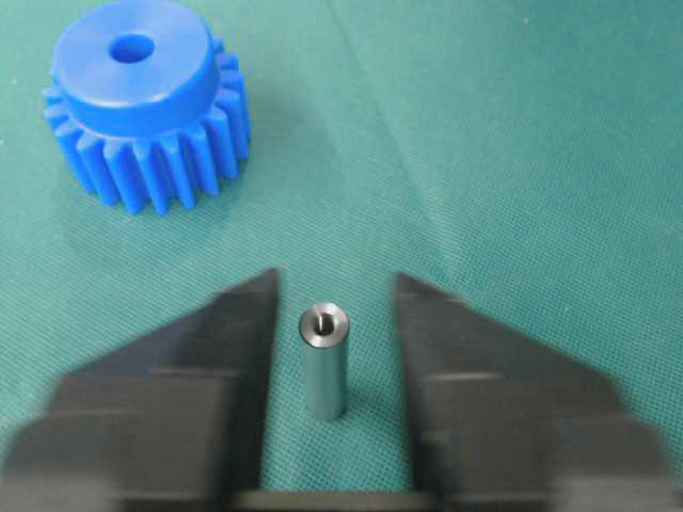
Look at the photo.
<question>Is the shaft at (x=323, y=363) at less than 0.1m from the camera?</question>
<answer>No.</answer>
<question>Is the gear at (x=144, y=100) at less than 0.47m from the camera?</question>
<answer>Yes.</answer>
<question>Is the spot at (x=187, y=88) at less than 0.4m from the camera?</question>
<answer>Yes.</answer>
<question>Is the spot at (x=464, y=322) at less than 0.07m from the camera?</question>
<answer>No.</answer>
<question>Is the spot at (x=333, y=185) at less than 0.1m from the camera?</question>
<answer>No.</answer>
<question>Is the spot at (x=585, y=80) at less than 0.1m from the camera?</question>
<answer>No.</answer>
